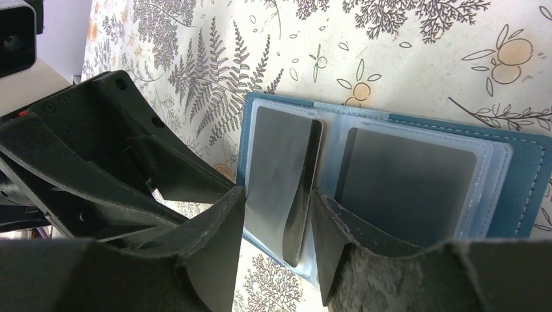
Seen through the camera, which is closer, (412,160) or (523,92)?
(523,92)

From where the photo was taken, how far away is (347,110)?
0.491 ft

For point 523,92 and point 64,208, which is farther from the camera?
point 64,208

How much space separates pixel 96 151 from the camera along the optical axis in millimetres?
179

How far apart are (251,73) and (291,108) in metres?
0.050

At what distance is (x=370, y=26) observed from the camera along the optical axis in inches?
5.52

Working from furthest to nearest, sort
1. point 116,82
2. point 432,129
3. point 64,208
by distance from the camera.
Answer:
1. point 116,82
2. point 64,208
3. point 432,129

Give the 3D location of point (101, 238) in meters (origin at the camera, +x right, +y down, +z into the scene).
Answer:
(-0.105, 0.047, 0.166)

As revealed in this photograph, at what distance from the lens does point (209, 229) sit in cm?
8.7

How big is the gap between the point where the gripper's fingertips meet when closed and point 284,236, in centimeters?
4.5

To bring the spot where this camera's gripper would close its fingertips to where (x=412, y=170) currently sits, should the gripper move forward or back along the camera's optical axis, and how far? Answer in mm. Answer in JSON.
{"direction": "back", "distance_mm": 19}

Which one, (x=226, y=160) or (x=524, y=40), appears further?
(x=226, y=160)

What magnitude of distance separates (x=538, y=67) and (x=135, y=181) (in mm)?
227

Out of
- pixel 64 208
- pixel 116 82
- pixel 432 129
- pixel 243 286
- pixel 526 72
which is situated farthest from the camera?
pixel 243 286

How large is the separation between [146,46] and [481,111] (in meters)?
0.335

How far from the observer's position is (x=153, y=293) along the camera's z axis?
2.00 inches

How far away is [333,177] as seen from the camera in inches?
6.24

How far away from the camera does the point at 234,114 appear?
0.215m

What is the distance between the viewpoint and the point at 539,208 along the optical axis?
9.9 cm

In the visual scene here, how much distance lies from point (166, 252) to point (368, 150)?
110 millimetres

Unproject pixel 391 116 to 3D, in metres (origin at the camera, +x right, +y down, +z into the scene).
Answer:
(0.054, -0.020, 0.134)

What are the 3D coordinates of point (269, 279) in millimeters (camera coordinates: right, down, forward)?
(-6, 82, 191)

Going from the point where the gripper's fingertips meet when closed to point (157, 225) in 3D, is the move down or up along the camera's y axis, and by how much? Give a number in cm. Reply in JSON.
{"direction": "down", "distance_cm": 2.0}

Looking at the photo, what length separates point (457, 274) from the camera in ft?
0.107

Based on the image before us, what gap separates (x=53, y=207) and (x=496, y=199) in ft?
0.697

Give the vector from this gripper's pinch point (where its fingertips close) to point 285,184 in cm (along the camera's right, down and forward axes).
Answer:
(0.5, -0.2, 3.2)

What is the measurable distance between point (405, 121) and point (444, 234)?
53 millimetres
